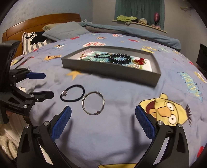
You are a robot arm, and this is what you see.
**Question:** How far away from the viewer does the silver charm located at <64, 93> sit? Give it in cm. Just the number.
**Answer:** 17.2

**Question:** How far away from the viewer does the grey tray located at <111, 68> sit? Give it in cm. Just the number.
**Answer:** 17.7

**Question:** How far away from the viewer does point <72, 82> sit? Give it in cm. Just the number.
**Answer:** 19.4

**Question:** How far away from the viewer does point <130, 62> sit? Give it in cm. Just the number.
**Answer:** 25.9

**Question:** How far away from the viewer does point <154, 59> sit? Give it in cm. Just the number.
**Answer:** 21.2

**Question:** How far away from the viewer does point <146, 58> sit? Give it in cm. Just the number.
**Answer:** 28.3

